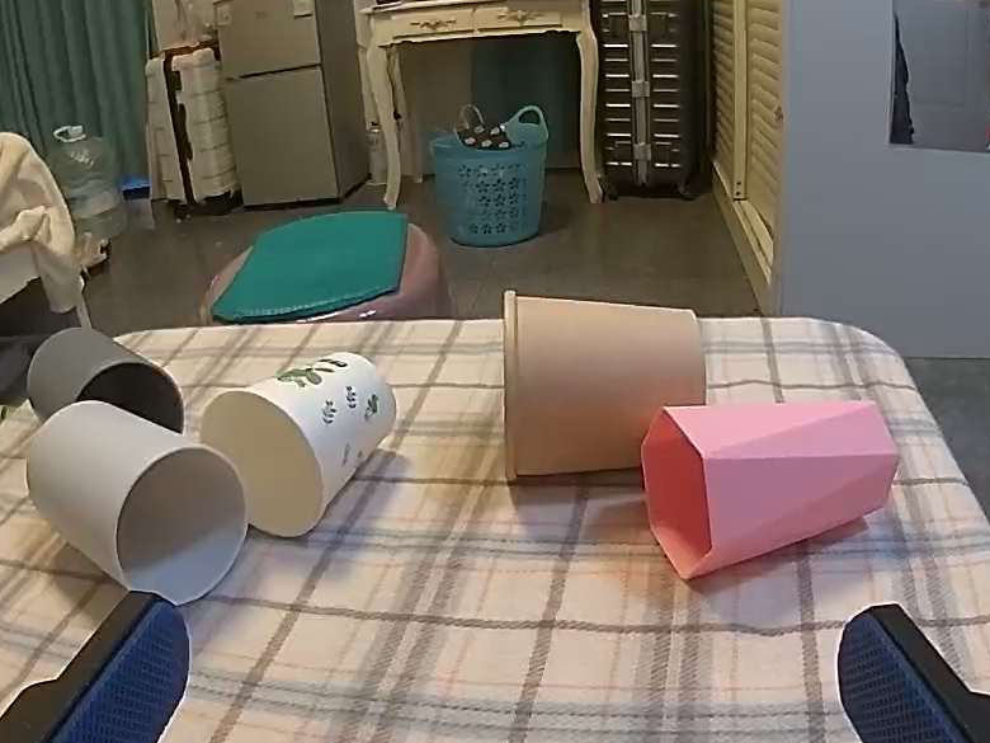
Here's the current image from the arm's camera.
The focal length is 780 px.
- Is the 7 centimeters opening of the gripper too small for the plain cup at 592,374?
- Yes.
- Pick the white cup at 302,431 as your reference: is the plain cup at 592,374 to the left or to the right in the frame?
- Right.
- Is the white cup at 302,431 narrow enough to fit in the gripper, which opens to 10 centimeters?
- Yes.
